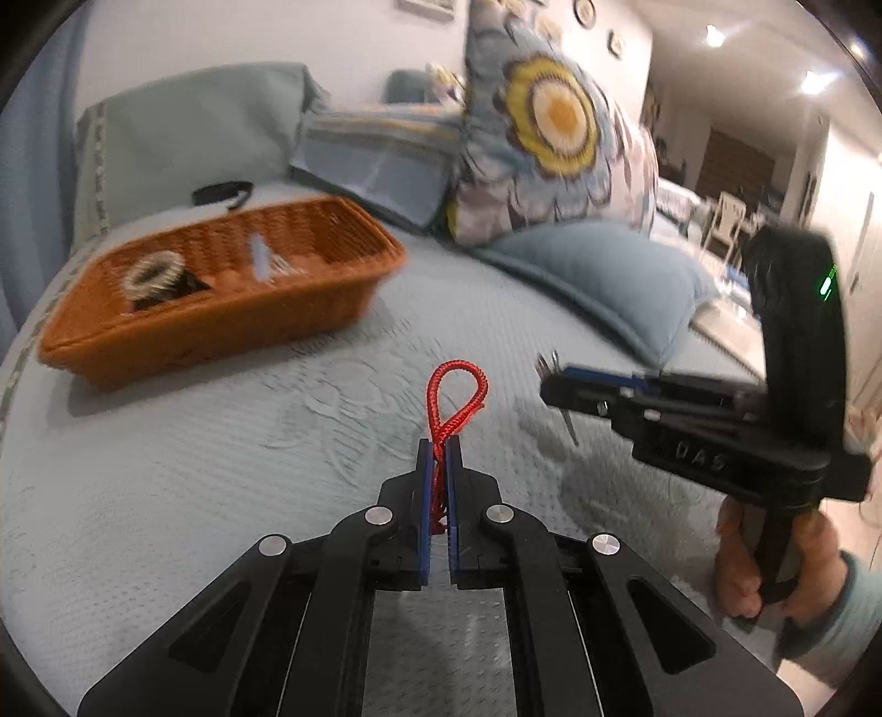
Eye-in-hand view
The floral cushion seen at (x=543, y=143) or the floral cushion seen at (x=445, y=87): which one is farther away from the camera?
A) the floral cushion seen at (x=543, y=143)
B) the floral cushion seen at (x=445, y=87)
B
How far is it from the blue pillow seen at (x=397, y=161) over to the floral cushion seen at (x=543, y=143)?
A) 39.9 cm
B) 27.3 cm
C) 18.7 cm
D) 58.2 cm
B
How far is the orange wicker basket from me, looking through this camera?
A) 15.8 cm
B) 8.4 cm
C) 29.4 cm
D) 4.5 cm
C
